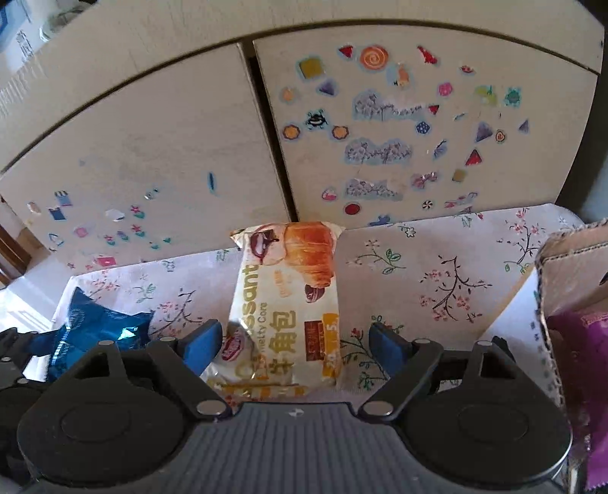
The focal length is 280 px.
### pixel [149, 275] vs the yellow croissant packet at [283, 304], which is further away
Pixel [149, 275] is further.

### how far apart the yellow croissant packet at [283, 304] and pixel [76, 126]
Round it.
About 0.17 m, straight-line.

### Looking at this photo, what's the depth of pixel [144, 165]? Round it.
Approximately 0.16 m.

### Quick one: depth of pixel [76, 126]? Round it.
About 0.13 m from the camera.

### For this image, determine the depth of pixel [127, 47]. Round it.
The camera is 0.10 m from pixel [127, 47].

